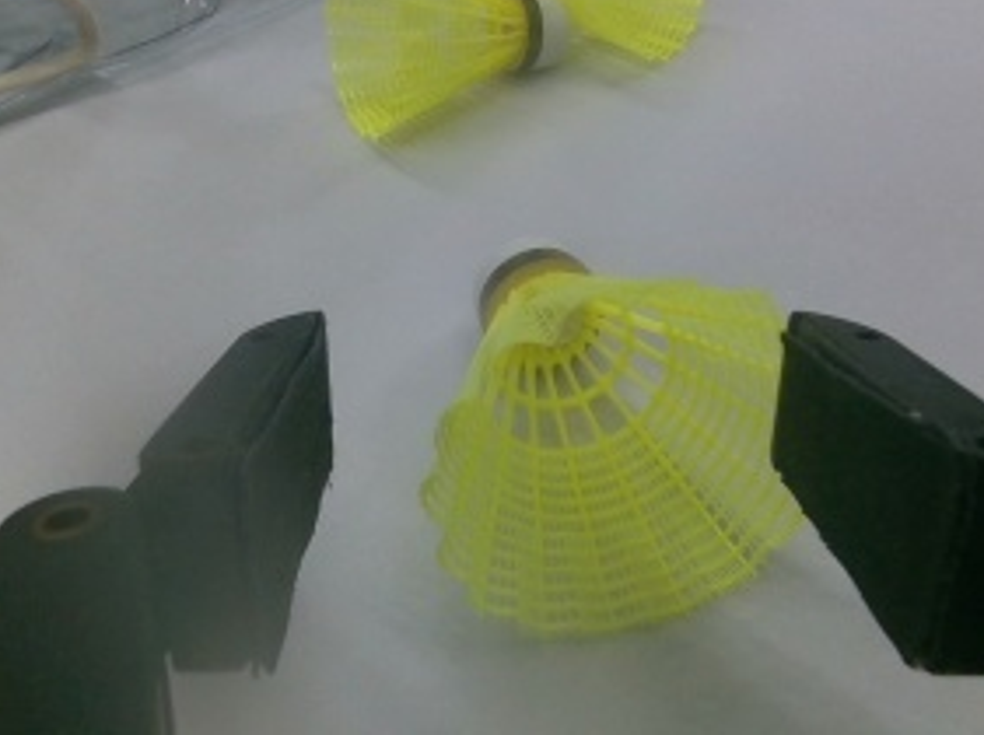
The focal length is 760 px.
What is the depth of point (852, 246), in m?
0.191
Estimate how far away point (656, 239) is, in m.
0.199
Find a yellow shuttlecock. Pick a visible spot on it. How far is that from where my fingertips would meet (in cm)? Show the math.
Where the fingertips would meet: pixel (545, 359), depth ≈ 11.2 cm
Yellow shuttlecock: pixel (611, 456), depth ≈ 15.0 cm
Ahead = object depth − fingertip depth = 15.0 − 11.2 = 3.8 cm
Right of the fingertips ≈ 1.6 cm
Down from the fingertips ≈ 2.1 cm
Straight-line distance = √(ahead² + right² + down²) = √(3.8² + 1.6² + 2.1²) = 4.6 cm
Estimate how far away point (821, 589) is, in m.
0.130
